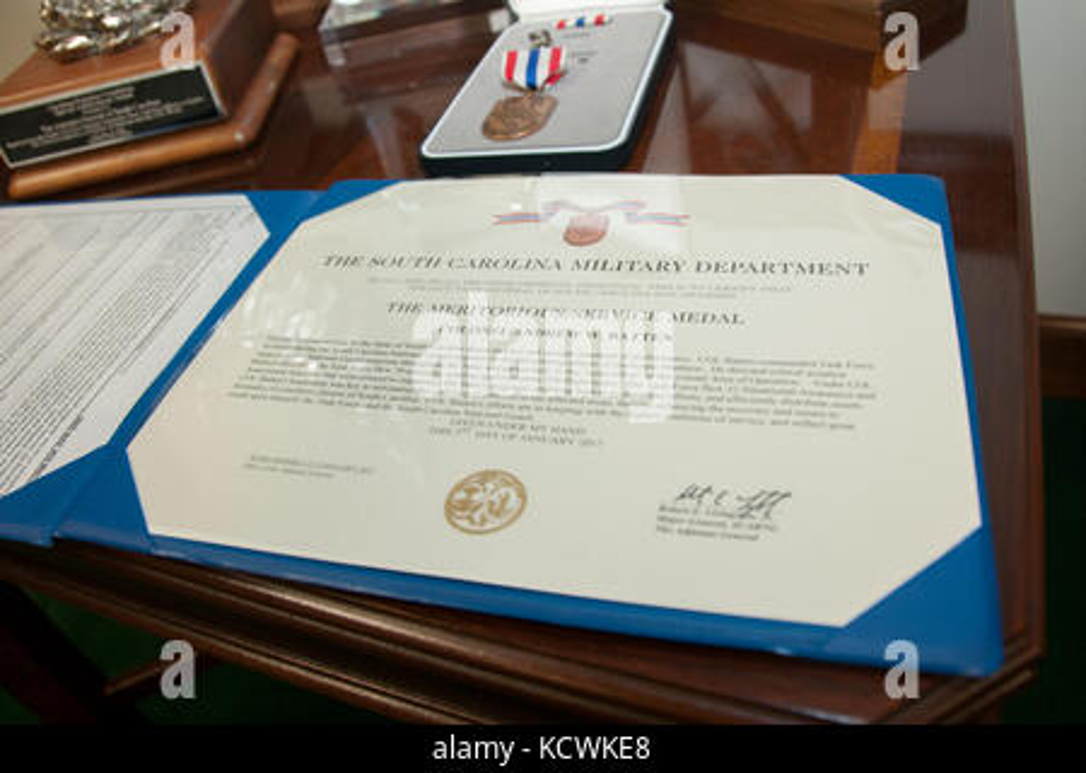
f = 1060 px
Q: Identify whichever of the bronze medal disc and the gold embossed seal lies farther from the camera.
A: bronze medal disc
Q: Looking at this picture, how long is the certificate document at pixel (592, 394)? Report lengths in centimeters.
A: 27.6
Q: What's the distance from my viewpoint to the red white and blue ribbon at pixel (534, 68)? Report lengths in centimeters.
A: 51.7
Q: Need to know how long the bronze medal disc is before moving on. Report lengths in centimeters.
A: 3.7
Q: What length does the gold embossed seal have? Report lengths in centimeters.
A: 2.6
